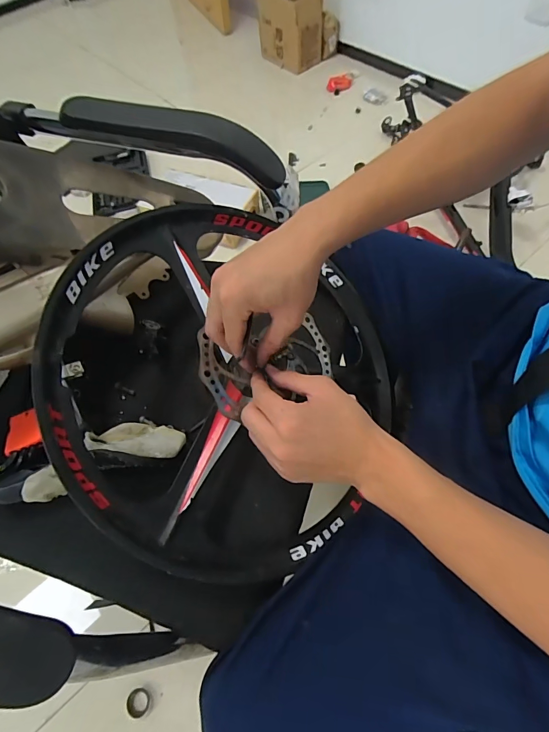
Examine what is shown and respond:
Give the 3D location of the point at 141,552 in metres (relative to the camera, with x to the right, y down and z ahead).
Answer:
(-0.112, 0.158, 0.326)

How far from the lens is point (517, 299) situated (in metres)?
0.47

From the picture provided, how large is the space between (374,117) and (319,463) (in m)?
1.68

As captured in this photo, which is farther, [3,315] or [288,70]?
[288,70]

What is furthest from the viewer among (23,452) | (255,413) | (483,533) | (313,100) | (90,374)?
(313,100)

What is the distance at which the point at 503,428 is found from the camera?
1.356 feet

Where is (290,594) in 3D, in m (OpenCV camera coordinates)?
(0.015, 0.214, 0.361)

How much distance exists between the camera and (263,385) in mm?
338

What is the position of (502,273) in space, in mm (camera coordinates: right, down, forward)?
(294, -120, 498)

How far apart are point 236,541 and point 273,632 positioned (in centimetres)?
8.3

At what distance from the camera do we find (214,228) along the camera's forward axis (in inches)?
18.57

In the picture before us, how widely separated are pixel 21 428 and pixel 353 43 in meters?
2.10

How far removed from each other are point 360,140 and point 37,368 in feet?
5.21

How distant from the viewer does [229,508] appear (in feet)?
1.30

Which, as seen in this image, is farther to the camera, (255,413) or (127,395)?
(127,395)

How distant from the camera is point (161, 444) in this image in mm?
397

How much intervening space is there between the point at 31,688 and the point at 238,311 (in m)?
0.28

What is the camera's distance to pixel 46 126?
0.50 meters

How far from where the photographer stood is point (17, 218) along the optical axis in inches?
16.20

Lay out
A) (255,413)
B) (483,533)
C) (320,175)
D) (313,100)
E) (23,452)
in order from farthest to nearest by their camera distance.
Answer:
1. (313,100)
2. (320,175)
3. (23,452)
4. (255,413)
5. (483,533)

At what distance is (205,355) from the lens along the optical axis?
1.181 ft

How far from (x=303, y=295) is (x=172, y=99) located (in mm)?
1959

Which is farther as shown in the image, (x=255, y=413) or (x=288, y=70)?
(x=288, y=70)
